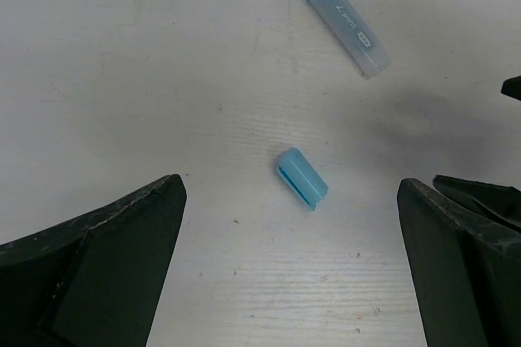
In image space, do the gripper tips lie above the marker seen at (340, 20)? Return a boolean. False.
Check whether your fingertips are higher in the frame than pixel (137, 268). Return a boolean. True.
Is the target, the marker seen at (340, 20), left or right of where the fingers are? It's right for the marker seen at (340, 20).
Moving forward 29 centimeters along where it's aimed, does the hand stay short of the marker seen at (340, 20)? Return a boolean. false
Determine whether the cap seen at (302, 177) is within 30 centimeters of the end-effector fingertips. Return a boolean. true
